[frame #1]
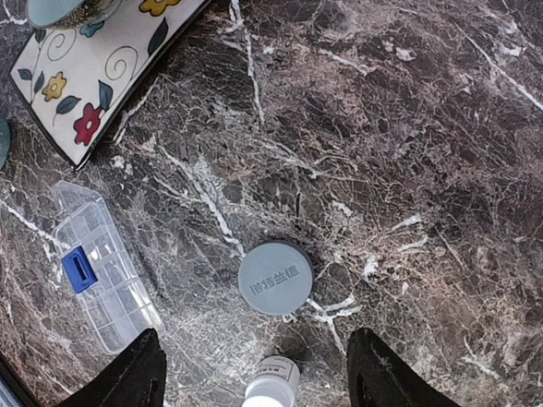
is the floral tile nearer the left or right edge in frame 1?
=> left
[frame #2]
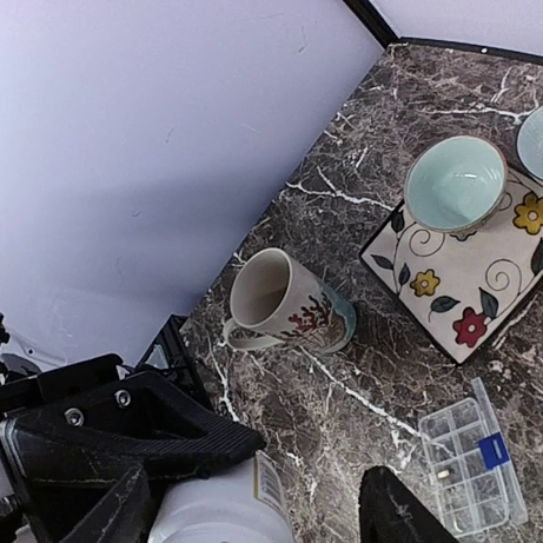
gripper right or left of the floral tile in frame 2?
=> left
